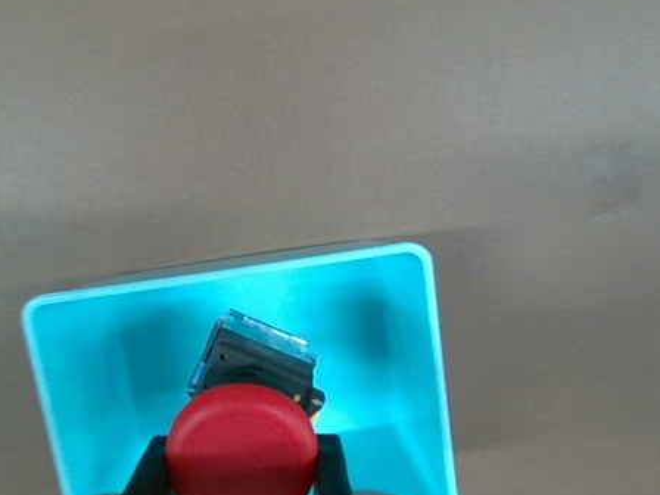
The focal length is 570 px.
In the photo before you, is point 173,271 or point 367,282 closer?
point 173,271

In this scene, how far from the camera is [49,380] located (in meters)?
0.198

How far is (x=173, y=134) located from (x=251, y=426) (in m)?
0.154

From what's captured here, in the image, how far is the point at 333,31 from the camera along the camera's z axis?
0.252 m

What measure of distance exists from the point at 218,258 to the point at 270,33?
0.340 ft

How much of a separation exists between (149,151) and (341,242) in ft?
0.318

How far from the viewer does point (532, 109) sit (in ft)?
0.871

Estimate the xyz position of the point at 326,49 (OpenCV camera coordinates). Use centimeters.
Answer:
(-0.2, -8.7, 25.3)

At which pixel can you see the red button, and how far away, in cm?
[245,455], 14.5 cm

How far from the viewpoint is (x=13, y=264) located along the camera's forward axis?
0.256 metres

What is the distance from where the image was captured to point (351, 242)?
265 millimetres

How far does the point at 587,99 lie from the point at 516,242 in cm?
7.1

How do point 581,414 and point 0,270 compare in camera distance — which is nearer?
point 0,270

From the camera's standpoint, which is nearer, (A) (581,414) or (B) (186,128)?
(B) (186,128)

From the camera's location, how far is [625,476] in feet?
0.989

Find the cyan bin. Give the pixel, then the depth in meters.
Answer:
[417,364], 0.231 meters

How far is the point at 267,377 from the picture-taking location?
0.612 ft

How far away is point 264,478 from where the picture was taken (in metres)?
0.146

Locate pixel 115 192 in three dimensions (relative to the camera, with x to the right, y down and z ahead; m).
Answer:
(-0.098, -0.025, 0.255)
